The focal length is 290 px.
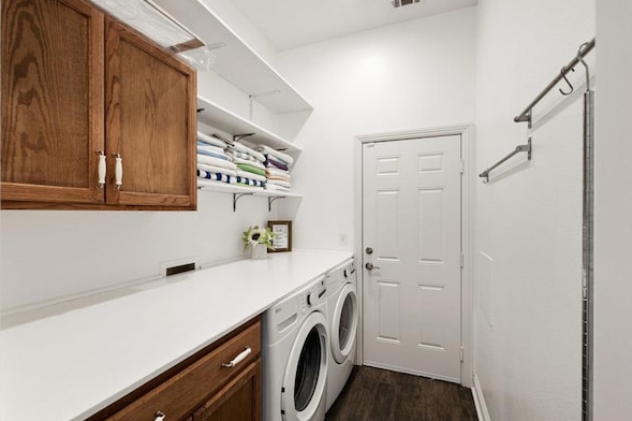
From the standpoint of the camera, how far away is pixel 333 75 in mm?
2675

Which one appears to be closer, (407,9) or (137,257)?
(137,257)

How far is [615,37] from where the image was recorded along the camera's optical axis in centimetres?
38

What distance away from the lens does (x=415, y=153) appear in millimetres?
2390

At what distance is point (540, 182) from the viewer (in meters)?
0.98

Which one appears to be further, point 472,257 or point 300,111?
point 300,111

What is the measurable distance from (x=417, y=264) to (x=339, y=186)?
3.11ft

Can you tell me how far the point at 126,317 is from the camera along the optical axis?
3.41ft

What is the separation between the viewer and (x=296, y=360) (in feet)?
4.22

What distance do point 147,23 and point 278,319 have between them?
1.31m

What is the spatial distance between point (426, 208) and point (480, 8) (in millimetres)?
1500

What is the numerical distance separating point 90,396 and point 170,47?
1359 millimetres

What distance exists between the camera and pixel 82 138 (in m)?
0.97

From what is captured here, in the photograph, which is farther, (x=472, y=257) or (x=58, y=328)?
(x=472, y=257)

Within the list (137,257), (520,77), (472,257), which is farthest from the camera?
(472,257)

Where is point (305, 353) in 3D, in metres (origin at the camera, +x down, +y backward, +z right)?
(0.84, -1.69, -0.06)

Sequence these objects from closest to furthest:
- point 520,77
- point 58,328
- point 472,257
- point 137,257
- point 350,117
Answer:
1. point 58,328
2. point 520,77
3. point 137,257
4. point 472,257
5. point 350,117

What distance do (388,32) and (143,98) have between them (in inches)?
84.7

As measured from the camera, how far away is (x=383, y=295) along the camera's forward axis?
97.1 inches

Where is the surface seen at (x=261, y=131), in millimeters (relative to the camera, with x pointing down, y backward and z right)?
(-570, -2124, -392)

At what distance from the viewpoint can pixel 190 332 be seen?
0.90 m

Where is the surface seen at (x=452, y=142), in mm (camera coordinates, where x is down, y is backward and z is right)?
(-542, -2304, 1091)

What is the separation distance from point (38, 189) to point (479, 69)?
8.45 ft
